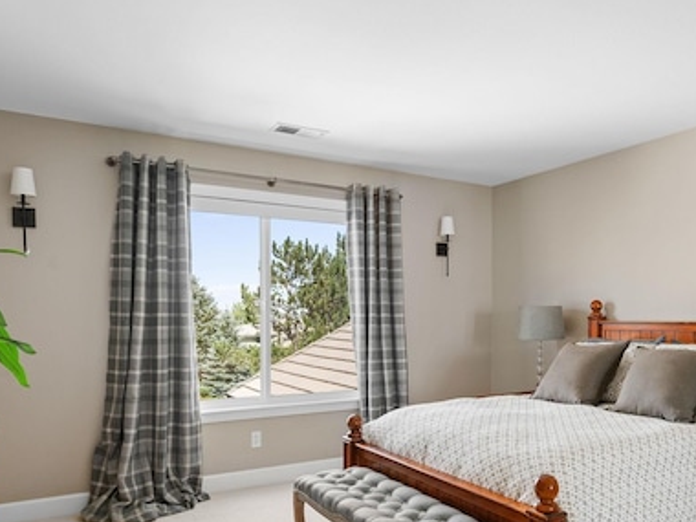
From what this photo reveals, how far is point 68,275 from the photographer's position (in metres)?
4.00

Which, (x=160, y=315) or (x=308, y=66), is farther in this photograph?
(x=160, y=315)

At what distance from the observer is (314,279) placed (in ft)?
16.1

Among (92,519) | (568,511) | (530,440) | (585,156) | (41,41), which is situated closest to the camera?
(568,511)

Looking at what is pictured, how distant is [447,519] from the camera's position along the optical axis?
2241 mm

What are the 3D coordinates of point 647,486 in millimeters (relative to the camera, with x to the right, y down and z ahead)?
(1201, 903, 2211)

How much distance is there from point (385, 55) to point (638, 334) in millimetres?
2562

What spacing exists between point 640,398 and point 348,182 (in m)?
2.82

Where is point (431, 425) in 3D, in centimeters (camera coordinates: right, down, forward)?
(42, 83, 290)

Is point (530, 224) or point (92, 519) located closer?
point (92, 519)

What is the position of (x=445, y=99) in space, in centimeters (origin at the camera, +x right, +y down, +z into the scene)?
(57, -91, 344)

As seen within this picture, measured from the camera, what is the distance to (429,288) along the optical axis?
515 cm

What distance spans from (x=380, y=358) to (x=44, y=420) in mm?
2302

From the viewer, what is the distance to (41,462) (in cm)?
383

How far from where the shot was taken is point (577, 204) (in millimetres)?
4591

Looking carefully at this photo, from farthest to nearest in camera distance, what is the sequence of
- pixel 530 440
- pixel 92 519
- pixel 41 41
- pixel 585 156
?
pixel 585 156 > pixel 92 519 > pixel 41 41 > pixel 530 440

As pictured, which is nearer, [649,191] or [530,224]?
[649,191]

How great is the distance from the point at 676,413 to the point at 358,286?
2590 millimetres

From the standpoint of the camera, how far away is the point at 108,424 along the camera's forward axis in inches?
155

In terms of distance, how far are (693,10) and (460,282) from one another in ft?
10.6

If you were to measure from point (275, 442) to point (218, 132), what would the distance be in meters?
2.26

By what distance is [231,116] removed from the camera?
3.86 meters

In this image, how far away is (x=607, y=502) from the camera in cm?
208
